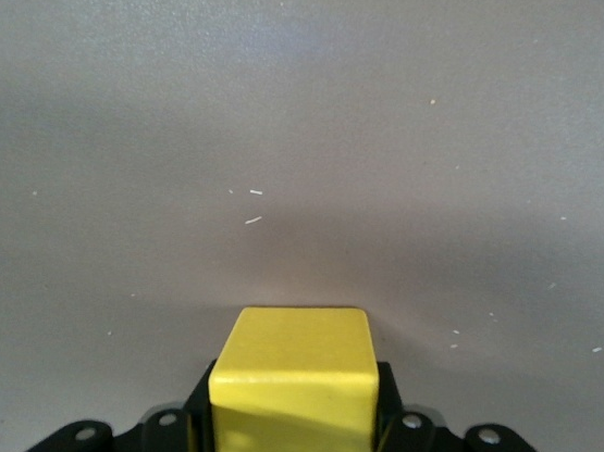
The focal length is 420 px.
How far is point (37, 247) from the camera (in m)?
0.164
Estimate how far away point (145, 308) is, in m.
0.170
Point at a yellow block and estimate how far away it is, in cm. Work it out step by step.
Pixel: (296, 379)
Opposite edges: (211, 399), (376, 399)
Span in pixels = 376 - 211 = 165 px
Physical span ≈ 4.8 cm
Depth = focal length · physical span / span in pixels = 420 · 4.8 / 165 = 12.2 cm
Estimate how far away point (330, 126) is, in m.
0.153
